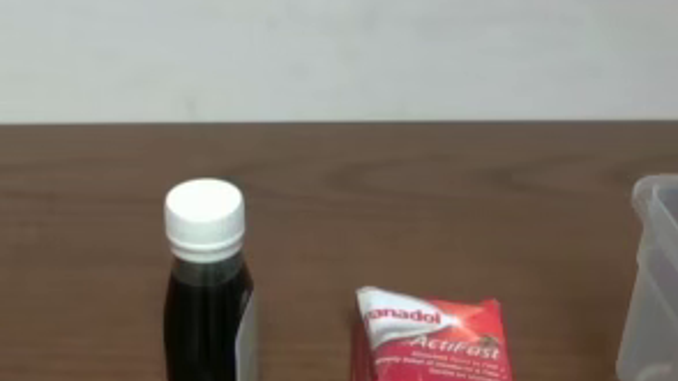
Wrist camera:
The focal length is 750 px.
Query: Estimate the distance between the camera and point (628, 370).
Result: About 0.349 m.
Query: Camera distance of point (208, 225)?
Result: About 0.269 m.
Query: How far back from the lens is point (134, 305)?
Result: About 0.402 m.
Query: Which of these two is further from the camera: point (430, 269), point (12, 335)?
Result: Point (430, 269).
Query: Which one is deeper in the image, point (522, 294) or point (644, 262)?
Result: Point (522, 294).
